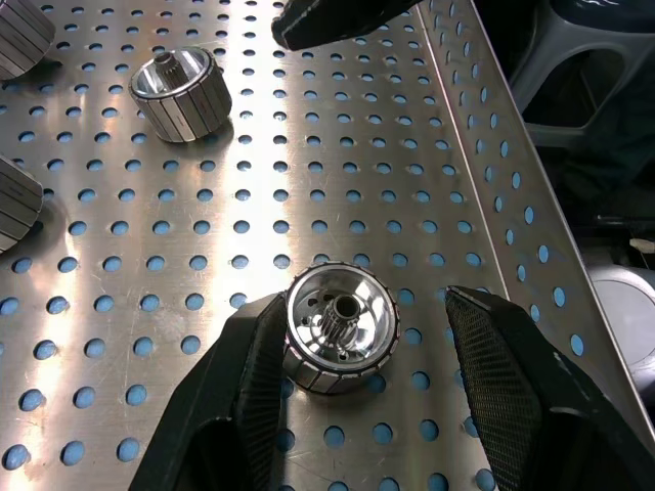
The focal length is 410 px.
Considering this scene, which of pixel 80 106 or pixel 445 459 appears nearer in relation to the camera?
pixel 445 459

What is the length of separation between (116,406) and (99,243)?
2.44 inches

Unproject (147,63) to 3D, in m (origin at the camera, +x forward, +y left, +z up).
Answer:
(0.173, 0.078, 0.080)

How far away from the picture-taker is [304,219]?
0.168 metres

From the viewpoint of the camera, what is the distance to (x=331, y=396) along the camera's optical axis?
133mm

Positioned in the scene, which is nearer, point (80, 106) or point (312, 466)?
point (312, 466)

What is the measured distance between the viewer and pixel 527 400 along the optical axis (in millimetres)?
66

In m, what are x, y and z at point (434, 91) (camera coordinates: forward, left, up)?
(0.216, -0.056, 0.084)

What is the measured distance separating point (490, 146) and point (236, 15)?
16.2 centimetres

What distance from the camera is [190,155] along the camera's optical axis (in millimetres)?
178

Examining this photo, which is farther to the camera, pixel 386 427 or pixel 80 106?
pixel 80 106

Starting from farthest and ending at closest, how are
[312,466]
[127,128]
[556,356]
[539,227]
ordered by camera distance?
[127,128], [539,227], [312,466], [556,356]

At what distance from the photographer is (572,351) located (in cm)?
13.5

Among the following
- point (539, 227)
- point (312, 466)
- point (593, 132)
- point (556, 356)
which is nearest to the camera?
point (556, 356)

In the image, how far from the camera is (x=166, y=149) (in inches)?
7.06

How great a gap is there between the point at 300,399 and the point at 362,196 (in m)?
0.088

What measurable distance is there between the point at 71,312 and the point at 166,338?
0.036 metres

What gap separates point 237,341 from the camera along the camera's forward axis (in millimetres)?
80

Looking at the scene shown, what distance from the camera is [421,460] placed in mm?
127

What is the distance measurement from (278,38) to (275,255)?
7.6 centimetres

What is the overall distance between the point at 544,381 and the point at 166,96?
16.2 cm

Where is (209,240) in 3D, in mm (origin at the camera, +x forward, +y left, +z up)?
(158, 47, 3)

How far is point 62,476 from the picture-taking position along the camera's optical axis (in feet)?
0.381
